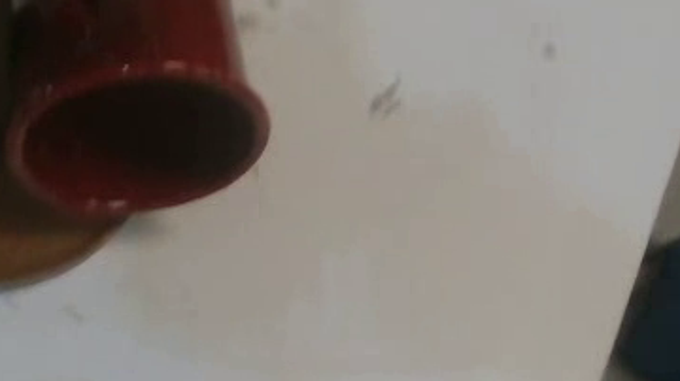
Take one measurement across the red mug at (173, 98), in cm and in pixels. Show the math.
Actual size ≈ 9.1 cm
Edges: (14, 86), (263, 105)
Size in pixels = √((263 - 14)² + (105 - 86)²) = 250 px
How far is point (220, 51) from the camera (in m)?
0.422
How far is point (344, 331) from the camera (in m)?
0.528
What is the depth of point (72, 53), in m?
0.399
